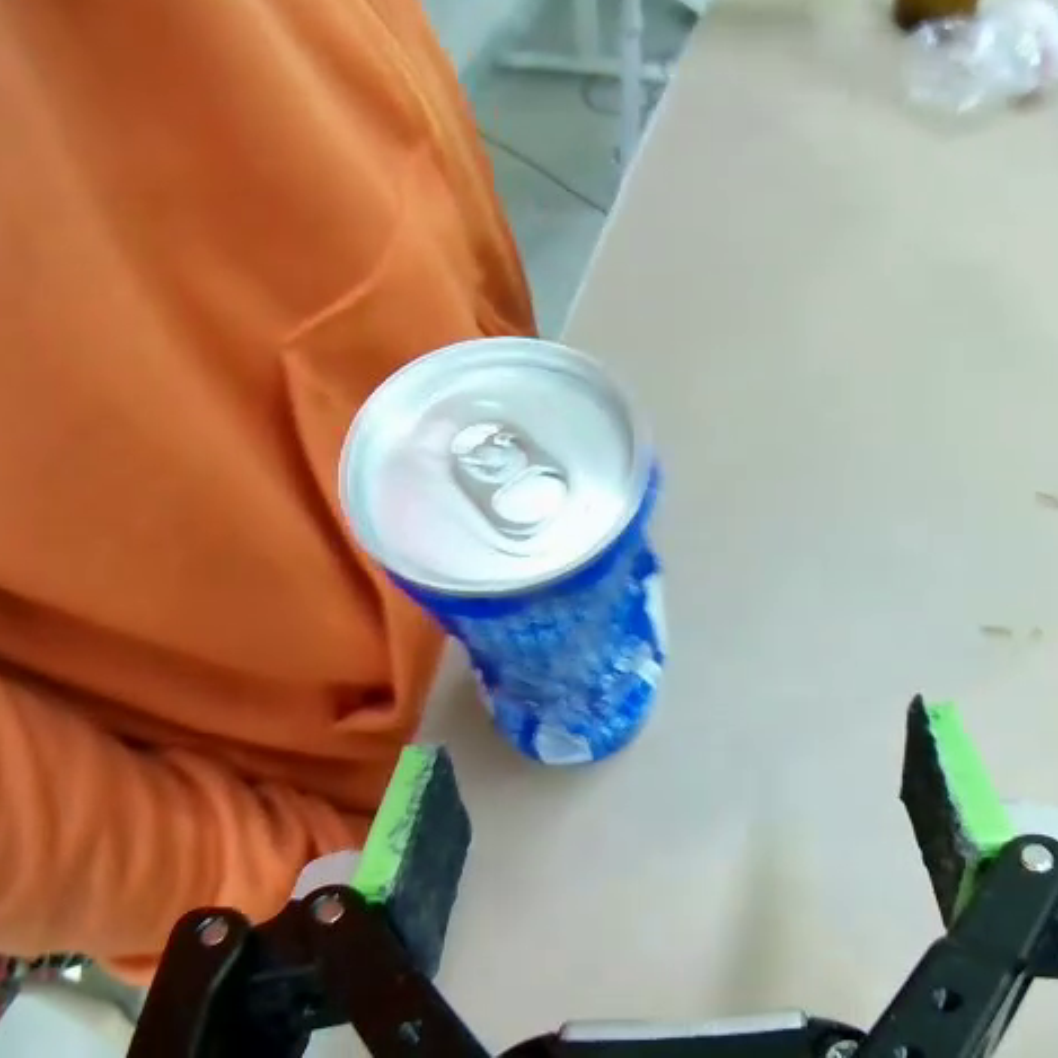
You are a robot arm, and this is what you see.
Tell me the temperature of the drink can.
Can't tell from the photo.
What's the distance to the can at (515, 551) from the camera position? Answer in meters. Digits only.
0.125
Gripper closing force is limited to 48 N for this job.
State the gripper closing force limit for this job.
The gripper closing force limit is 48 N.
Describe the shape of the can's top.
Round
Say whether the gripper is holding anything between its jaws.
No, the gripper's jaws are empty.
For a 0.03 m opening, is the can at (515, 551) narrow enough? (Y/N)
N
